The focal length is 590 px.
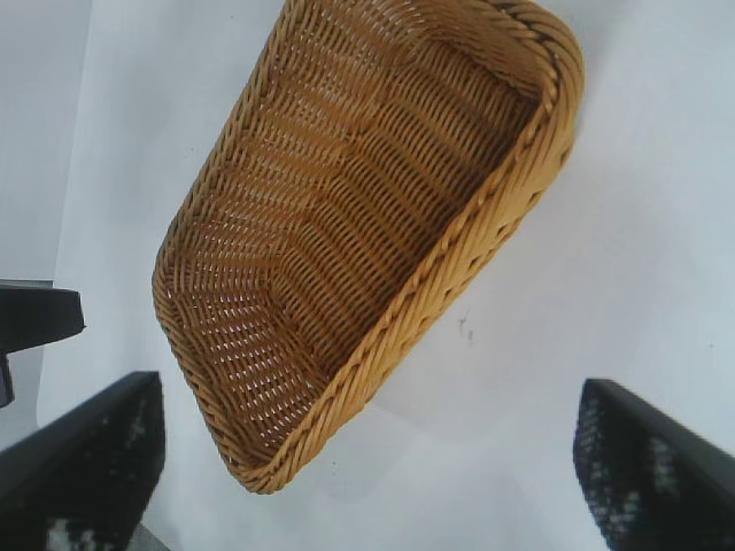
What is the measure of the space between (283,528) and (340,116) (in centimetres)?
28.8

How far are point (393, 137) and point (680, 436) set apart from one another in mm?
302

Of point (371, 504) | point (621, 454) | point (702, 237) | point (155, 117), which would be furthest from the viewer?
point (155, 117)

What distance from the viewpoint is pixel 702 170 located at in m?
0.268

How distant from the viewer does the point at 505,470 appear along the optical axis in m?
0.319

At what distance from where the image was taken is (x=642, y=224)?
0.282 m

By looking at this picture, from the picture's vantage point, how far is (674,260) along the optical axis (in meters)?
0.273

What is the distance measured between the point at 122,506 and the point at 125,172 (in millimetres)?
545

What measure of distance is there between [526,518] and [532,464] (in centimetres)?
2.9

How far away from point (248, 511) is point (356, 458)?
0.384 ft

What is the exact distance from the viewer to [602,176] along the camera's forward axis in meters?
0.295

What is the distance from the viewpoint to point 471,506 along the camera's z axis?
13.00 inches

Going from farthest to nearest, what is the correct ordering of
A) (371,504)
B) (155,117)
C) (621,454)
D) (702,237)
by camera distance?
(155,117) > (371,504) > (702,237) > (621,454)

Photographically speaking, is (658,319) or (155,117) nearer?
(658,319)

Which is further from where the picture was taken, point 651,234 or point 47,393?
point 47,393

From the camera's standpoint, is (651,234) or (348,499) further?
(348,499)

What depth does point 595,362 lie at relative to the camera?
293 mm

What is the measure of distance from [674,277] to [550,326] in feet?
0.207

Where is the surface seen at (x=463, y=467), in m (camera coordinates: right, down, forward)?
(0.047, 0.113, 0.335)

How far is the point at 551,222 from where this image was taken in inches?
12.21

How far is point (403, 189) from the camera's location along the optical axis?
367mm

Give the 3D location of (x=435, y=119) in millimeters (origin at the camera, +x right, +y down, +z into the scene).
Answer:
(34, -89, 354)

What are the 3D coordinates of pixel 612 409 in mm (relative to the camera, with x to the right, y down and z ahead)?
(42, 25, 108)
